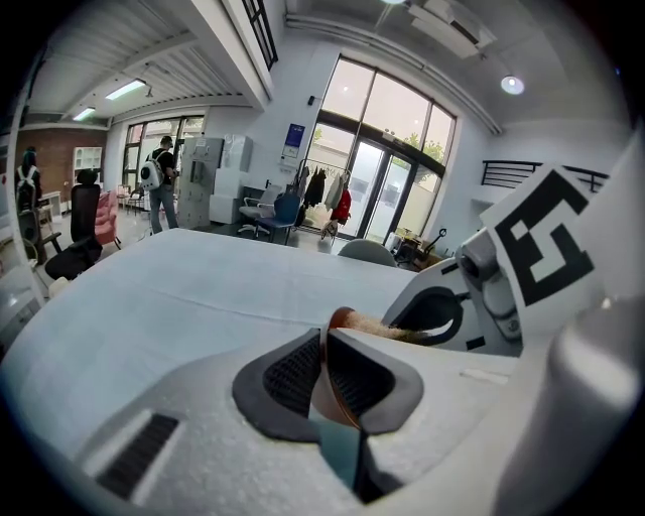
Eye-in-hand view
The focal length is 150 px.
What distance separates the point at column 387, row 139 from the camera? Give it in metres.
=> about 2.993 metres
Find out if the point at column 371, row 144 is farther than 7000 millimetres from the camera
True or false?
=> false
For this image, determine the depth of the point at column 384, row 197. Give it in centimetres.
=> about 355.6 centimetres
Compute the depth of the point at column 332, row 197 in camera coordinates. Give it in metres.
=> about 2.887 metres
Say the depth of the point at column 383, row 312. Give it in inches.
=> about 12.5 inches
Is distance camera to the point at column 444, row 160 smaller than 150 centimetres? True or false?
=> false
